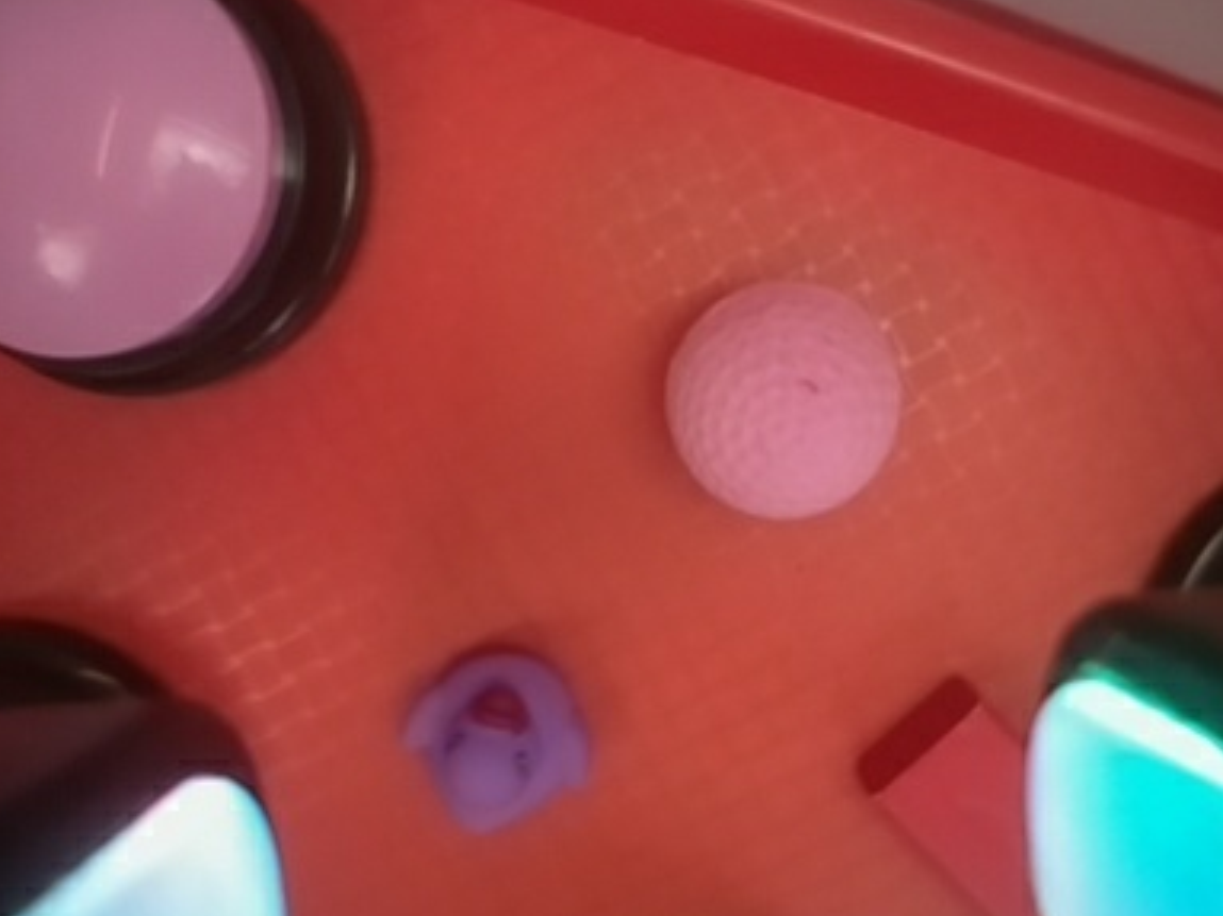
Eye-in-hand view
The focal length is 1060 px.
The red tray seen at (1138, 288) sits 21.1 centimetres from the camera.
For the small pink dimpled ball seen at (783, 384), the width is 4.2 centimetres.
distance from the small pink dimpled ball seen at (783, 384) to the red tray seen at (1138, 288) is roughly 8.6 centimetres
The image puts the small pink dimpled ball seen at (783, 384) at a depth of 17.6 centimetres.
